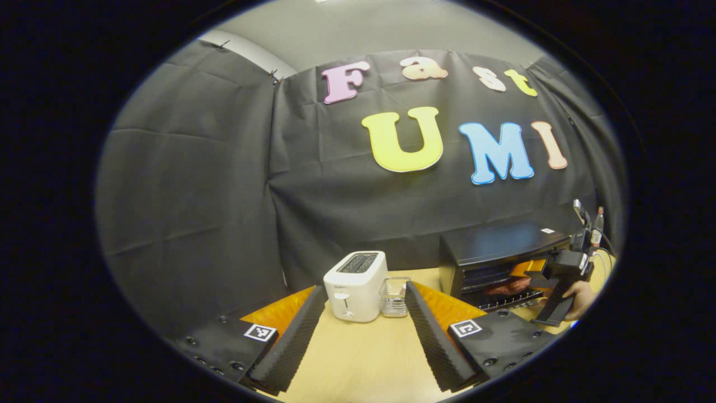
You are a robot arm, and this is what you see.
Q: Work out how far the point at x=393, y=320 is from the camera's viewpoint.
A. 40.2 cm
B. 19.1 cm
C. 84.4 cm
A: A. 40.2 cm
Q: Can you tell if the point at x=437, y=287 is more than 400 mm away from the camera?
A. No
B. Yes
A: B. Yes
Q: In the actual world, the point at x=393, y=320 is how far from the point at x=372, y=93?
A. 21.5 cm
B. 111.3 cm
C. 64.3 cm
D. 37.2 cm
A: B. 111.3 cm
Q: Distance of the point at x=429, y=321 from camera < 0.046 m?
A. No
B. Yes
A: A. No
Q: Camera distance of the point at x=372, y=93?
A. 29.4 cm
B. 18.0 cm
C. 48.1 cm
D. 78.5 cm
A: D. 78.5 cm
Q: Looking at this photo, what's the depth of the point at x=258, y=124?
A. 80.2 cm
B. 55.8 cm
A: A. 80.2 cm
